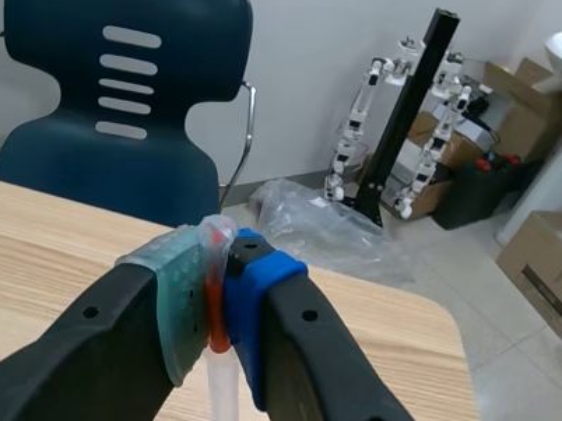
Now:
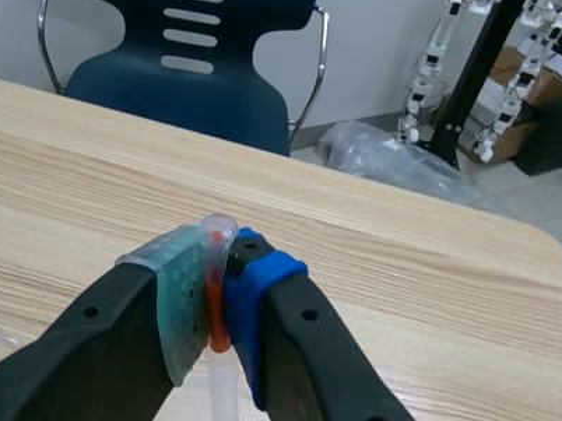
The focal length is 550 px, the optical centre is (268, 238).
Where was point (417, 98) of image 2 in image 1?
[342, 159]
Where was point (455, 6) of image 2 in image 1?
[373, 77]
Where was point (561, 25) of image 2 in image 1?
[466, 97]
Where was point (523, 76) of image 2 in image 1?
[436, 140]
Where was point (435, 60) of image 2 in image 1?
[357, 125]
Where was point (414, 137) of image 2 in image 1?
[339, 195]
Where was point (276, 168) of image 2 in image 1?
hidden
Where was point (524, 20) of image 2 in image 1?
[435, 91]
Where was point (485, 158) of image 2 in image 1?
[405, 215]
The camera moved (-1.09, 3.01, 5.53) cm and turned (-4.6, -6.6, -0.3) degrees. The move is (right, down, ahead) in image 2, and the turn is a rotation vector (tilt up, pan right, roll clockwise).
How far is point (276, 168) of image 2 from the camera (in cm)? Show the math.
Match in image 1: hidden, so can't triangulate
Depth ≈ 48.8 cm
